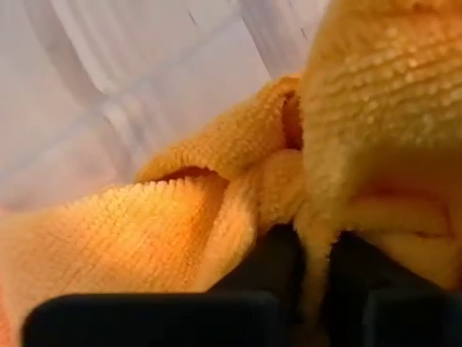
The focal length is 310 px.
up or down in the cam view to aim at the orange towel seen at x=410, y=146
up
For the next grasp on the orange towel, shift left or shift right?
right
